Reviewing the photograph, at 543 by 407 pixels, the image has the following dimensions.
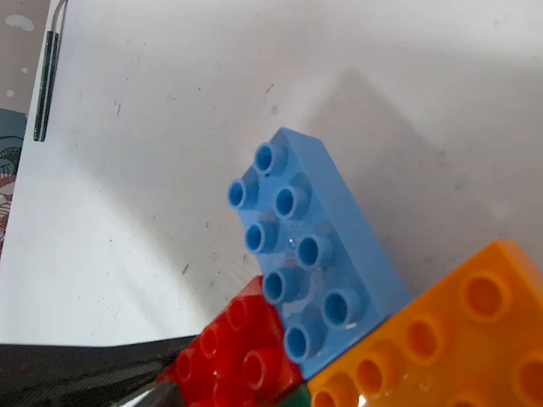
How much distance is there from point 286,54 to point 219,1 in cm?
7.6

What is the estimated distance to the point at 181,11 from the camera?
250 mm

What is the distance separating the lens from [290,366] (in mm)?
99

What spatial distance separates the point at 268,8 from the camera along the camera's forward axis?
0.588 feet

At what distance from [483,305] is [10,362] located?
0.455 ft

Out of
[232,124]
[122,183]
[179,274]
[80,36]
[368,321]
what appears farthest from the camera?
[80,36]

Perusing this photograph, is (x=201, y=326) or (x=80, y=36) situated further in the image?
(x=80, y=36)

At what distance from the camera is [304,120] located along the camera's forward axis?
0.508 ft

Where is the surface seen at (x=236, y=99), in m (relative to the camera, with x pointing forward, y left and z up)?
(0.196, 0.016, 0.052)

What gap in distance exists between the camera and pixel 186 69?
0.24 metres

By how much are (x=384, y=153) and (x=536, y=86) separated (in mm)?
53

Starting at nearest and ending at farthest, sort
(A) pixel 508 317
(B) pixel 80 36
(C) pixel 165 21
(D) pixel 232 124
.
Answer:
(A) pixel 508 317
(D) pixel 232 124
(C) pixel 165 21
(B) pixel 80 36

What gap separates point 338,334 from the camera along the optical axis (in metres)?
0.09

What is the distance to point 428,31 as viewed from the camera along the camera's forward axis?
0.367ft

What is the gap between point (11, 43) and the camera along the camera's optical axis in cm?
56.9

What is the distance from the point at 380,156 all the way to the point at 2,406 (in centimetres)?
13.9

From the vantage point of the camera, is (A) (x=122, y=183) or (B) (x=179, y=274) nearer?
(B) (x=179, y=274)

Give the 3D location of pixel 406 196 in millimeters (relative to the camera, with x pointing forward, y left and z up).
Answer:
(116, -47, 2)

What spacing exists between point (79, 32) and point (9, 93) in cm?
24.1

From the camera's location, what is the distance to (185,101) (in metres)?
0.24

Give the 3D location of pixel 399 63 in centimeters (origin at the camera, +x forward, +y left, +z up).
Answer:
(12.0, -4.6, 4.8)

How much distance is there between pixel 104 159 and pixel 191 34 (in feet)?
0.47

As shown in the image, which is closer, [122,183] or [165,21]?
[165,21]
